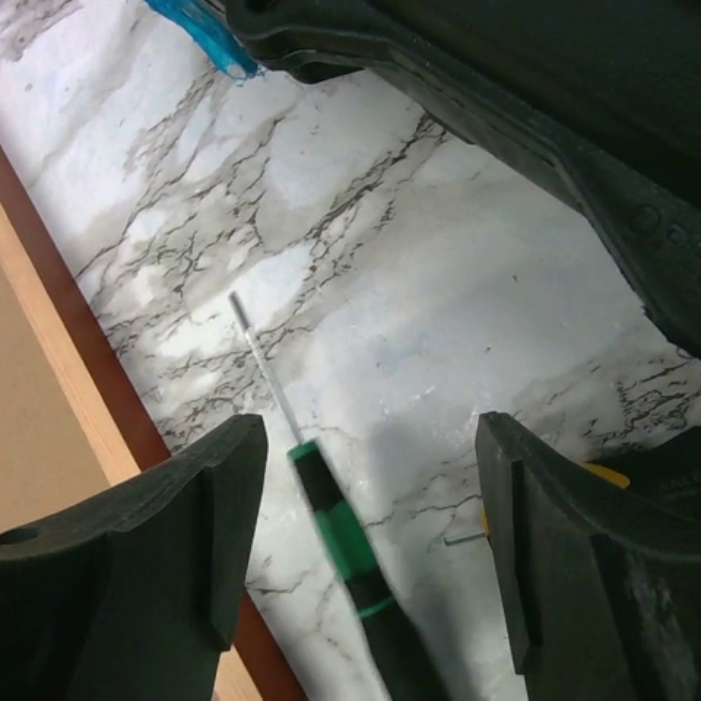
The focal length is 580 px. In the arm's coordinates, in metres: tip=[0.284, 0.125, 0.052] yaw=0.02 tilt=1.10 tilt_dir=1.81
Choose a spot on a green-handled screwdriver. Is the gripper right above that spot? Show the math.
Green-handled screwdriver: pixel (409, 672)
Where the gripper would land: (423, 434)
Error right in the picture ≈ -0.004 m
Error up in the picture ≈ -0.071 m
Picture right, in the arm's axes = (cos(yaw), sin(yaw)) = (cos(0.02), sin(0.02)) = (1.000, 0.020)
Picture up, in the arm's axes = (-sin(yaw), cos(yaw)) = (-0.020, 1.000)
Move = error right × picture right + error up × picture up = -0.004 × (1.000, 0.020) + (-0.071) × (-0.020, 1.000) = (-0.003, -0.071) m
New position = tip + move = (0.284, 0.125) + (-0.003, -0.071) = (0.281, 0.054) m
Distance to move = √((-0.003)² + (-0.071)²) = 0.071 m
Lined up (within 0.02 m)? 0.071 ≥ 0.02, so no
